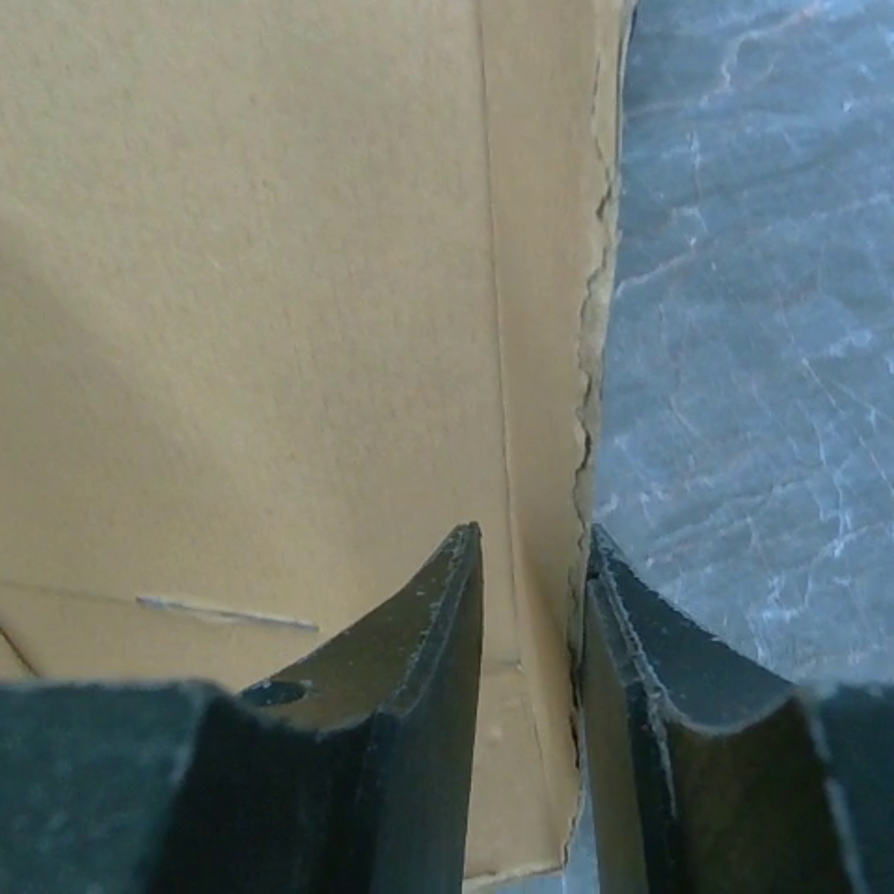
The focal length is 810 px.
Looking at the image, is the cardboard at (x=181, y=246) situated on the gripper's left or right? Format: JSON
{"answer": "left"}

If the hand keeps moving straight where it points, how far until the fingertips are level with the cardboard, in inches? Format: JSON
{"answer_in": 2.4}

